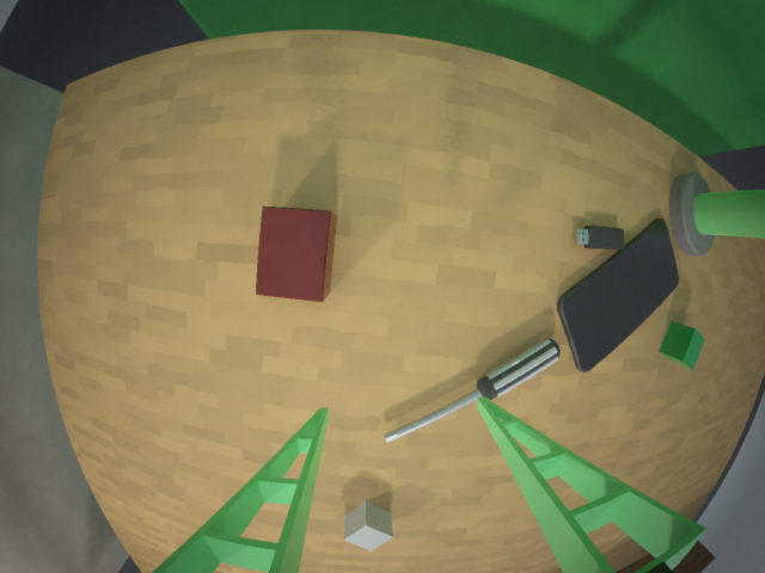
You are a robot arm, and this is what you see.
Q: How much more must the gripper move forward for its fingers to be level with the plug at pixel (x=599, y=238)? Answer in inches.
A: Around 2.7 in
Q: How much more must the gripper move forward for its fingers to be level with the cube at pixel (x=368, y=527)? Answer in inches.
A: Around 1.7 in
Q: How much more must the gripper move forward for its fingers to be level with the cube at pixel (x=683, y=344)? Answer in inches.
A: Around 2.1 in
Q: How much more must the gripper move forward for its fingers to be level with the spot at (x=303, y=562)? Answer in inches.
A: Around 2.8 in
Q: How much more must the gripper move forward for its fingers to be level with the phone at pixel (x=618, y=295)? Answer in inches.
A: Around 2.8 in
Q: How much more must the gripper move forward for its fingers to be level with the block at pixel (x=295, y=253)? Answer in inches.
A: Around 1.5 in
